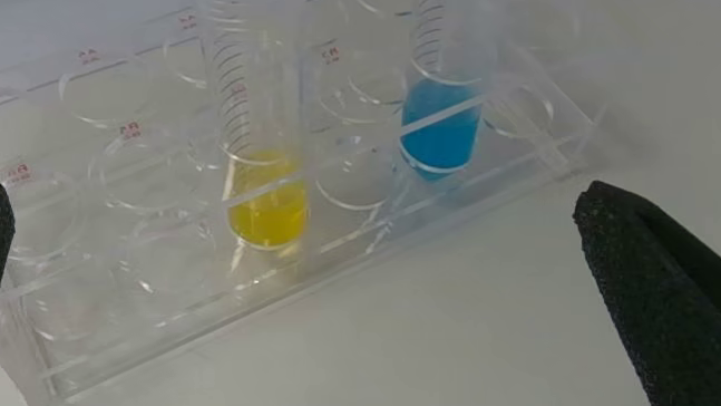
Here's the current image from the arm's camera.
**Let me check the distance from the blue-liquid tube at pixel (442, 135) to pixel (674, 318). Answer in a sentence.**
Going straight from the blue-liquid tube at pixel (442, 135) to pixel (674, 318) covers 17.2 centimetres.

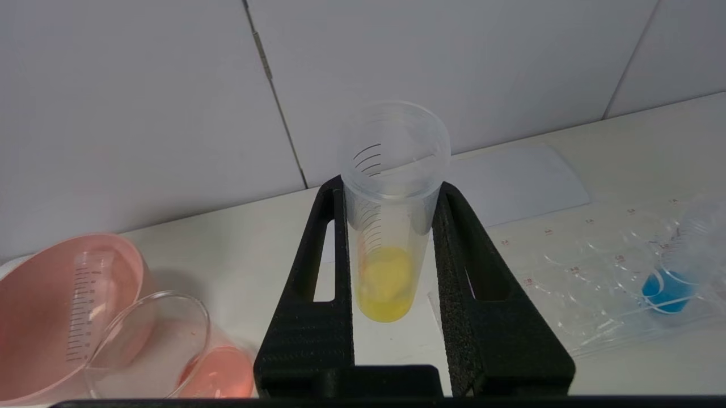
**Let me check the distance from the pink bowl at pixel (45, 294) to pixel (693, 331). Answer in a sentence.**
Going straight from the pink bowl at pixel (45, 294) to pixel (693, 331) covers 58.5 centimetres.

